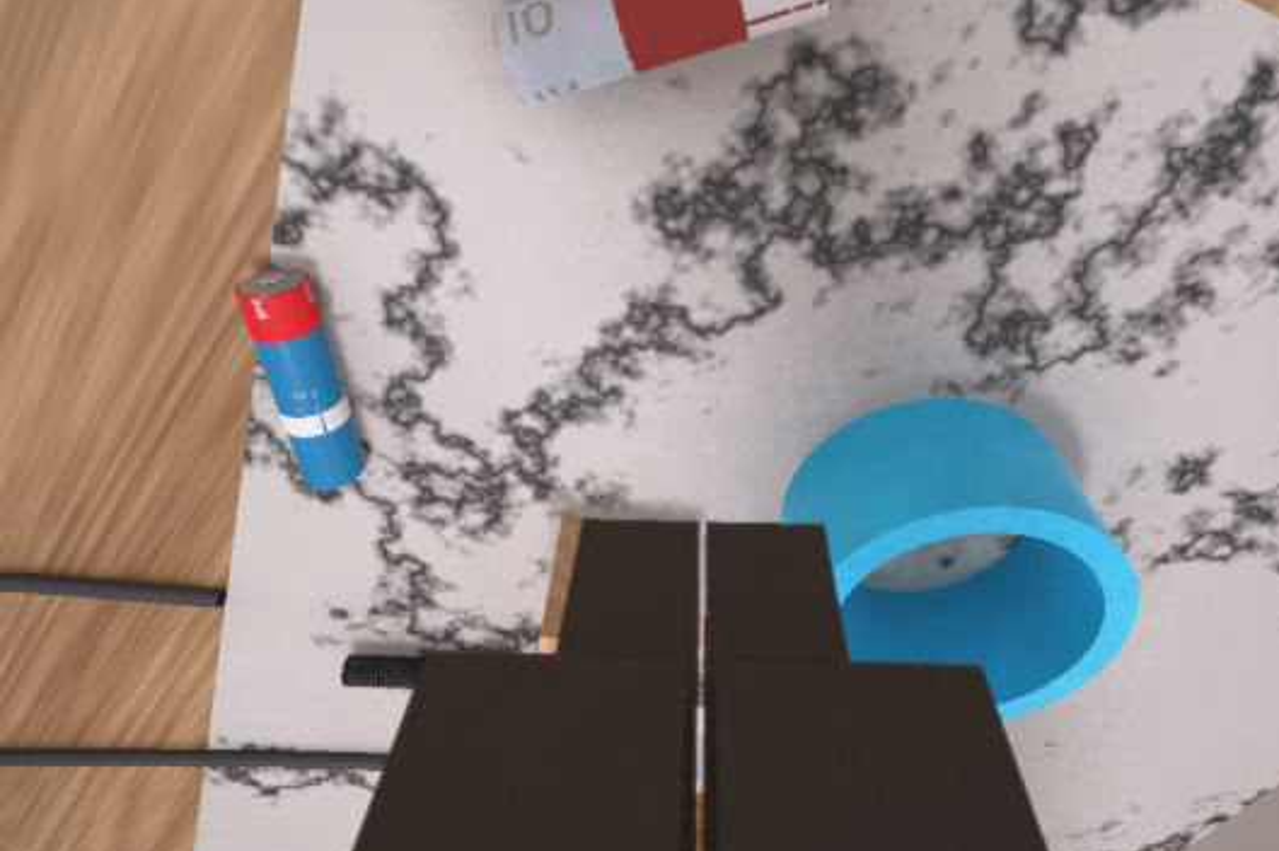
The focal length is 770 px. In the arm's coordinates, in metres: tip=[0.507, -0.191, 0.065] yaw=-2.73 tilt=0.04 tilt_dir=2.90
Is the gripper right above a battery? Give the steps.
Battery: at (666, 8)
Going straight down, the gripper lands at: (691, 210)
Gap right in the picture ≈ -0.005 m
Gap up in the picture ≈ 0.051 m
Picture right, in the arm's axes = (cos(yaw), sin(yaw)) = (cos(-2.73), sin(-2.73)) = (-0.916, -0.400)
Picture up, in the arm's axes = (-sin(yaw), cos(yaw)) = (0.400, -0.916)
Move = gap right × picture right + gap up × picture up = -0.005 × (-0.916, -0.400) + 0.051 × (0.400, -0.916) = (0.025, -0.045) m
New position = tip + move = (0.507, -0.191) + (0.025, -0.045) = (0.532, -0.236) m
Length of the move = √(0.025² + (-0.045)²) = 0.051 m
Lined up (within 0.02 m)? 0.051 ≥ 0.02, so no
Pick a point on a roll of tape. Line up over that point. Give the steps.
Roll of tape: at (953, 489)
Going straight down, the gripper lands at: (691, 210)
Gap right in the picture ≈ 0.068 m
Gap up in the picture ≈ -0.061 m
Picture right, in the arm's axes = (cos(yaw), sin(yaw)) = (cos(-2.73), sin(-2.73)) = (-0.916, -0.400)
Picture up, in the arm's axes = (-sin(yaw), cos(yaw)) = (0.400, -0.916)
Move = gap right × picture right + gap up × picture up = 0.068 × (-0.916, -0.400) + (-0.061) × (0.400, -0.916) = (-0.087, 0.029) m
New position = tip + move = (0.507, -0.191) + (-0.087, 0.029) = (0.420, -0.162) m
Length of the move = √((-0.087)² + 0.029²) = 0.092 m
Lined up before the move (within 0.02 m)? 0.092 ≥ 0.02, so no
